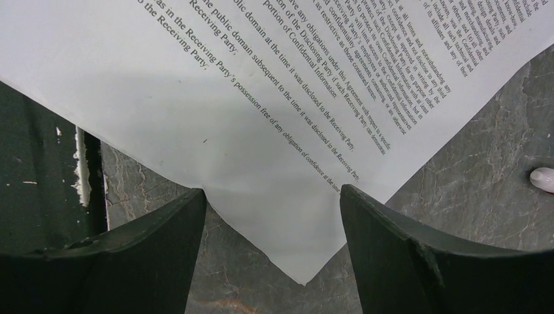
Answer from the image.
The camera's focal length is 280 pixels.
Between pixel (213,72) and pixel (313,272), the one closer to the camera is pixel (213,72).
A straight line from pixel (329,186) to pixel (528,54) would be 153 mm long.
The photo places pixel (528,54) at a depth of 179 mm.
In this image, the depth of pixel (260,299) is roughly 193 mm.
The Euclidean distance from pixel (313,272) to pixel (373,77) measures 133 mm.
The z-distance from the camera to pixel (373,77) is 153 mm.
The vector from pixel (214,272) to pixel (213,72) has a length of 120 mm.
